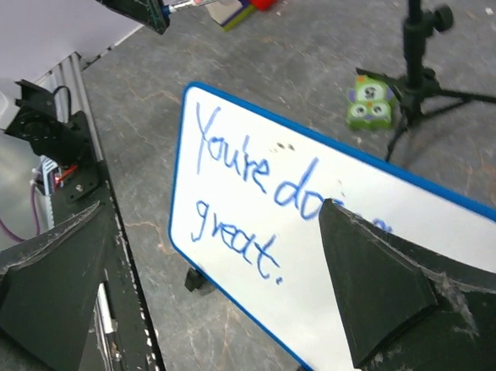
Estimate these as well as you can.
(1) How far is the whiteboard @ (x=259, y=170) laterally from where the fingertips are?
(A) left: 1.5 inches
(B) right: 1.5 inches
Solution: (B)
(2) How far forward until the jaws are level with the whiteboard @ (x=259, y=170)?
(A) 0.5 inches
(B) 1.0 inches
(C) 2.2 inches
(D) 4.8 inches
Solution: (D)
